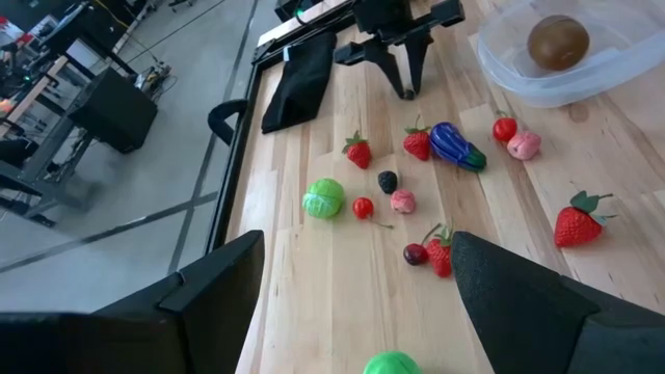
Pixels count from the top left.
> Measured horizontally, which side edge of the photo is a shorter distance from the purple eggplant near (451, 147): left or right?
Right
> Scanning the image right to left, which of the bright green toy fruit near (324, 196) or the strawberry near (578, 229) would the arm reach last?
The bright green toy fruit
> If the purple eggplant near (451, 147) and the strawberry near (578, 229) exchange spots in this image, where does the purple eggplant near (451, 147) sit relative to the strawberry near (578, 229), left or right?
Right
